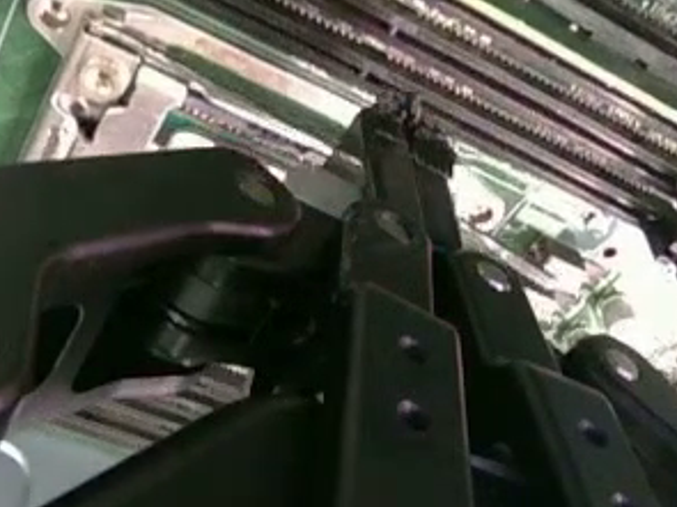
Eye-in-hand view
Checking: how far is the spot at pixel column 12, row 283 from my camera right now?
7.8 cm
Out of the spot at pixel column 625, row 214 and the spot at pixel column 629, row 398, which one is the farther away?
the spot at pixel column 625, row 214
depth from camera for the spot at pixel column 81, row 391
10.0 cm
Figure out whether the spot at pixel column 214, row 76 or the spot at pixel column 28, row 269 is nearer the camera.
the spot at pixel column 28, row 269
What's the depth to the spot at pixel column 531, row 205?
19.3 cm
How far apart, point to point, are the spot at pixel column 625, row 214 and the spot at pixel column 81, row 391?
12.6 cm
